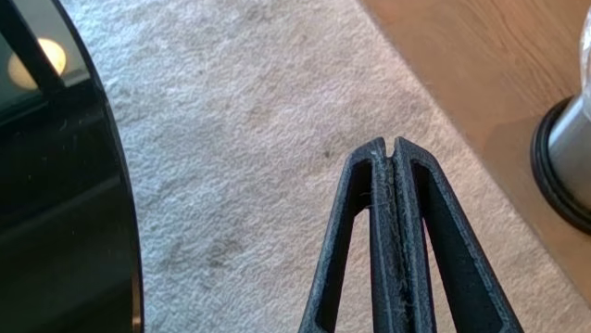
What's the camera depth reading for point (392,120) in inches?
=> 34.3 in from the camera.
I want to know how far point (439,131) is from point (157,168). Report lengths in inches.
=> Estimated: 15.6 in.
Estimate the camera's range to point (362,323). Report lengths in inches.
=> Somewhere near 28.7 in.
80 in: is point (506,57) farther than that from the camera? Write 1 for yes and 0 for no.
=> 0
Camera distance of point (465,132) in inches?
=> 34.2 in, roughly.
